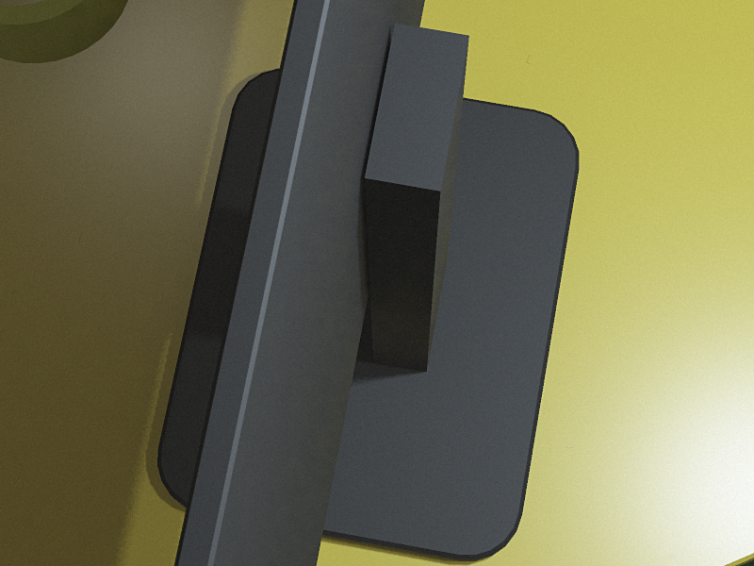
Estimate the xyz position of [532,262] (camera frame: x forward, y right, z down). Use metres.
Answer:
(0.871, 0.074, -0.010)

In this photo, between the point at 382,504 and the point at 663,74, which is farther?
the point at 663,74

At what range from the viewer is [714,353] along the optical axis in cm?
86.9

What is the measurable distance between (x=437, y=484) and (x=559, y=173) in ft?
0.528

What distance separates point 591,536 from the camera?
847 mm

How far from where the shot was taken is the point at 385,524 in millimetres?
839

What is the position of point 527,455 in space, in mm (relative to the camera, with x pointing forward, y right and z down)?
(847, 69, 79)

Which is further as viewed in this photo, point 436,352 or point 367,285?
point 436,352

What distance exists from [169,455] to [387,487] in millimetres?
102

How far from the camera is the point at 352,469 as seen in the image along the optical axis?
846 mm

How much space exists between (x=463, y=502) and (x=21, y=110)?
0.289 meters

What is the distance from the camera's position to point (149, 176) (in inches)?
35.21

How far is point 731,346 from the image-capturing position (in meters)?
0.869

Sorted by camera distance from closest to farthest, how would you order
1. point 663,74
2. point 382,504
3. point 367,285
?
point 367,285
point 382,504
point 663,74

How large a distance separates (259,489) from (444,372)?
0.409 m

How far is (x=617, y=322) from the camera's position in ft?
2.865

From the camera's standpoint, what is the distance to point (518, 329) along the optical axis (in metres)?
0.862

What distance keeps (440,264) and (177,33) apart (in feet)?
0.740

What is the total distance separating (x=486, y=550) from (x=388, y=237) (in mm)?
229

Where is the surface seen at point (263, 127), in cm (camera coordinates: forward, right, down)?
(89.0, -5.5, -7.5)

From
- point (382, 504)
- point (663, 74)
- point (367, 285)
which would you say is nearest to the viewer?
point (367, 285)

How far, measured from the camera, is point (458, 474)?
2.771ft
